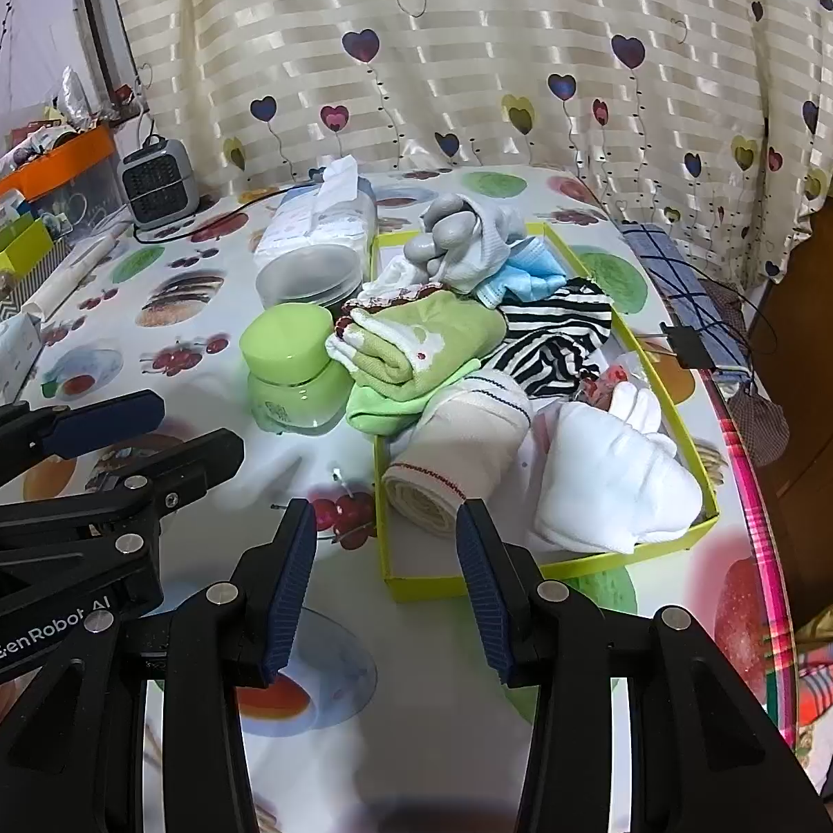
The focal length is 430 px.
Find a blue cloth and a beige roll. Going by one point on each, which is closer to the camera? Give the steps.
Blue cloth: pixel (526, 278), depth ≈ 23.1 cm
Beige roll: pixel (458, 448), depth ≈ 16.8 cm
Comparison: 16.8 < 23.1
Closer to the camera: beige roll
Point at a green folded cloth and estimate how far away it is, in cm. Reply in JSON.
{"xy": [427, 348], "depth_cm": 18.1}
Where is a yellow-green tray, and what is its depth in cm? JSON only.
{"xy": [566, 569], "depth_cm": 14.8}
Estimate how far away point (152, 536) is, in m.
0.093
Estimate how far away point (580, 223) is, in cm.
38.3
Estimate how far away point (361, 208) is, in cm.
30.3
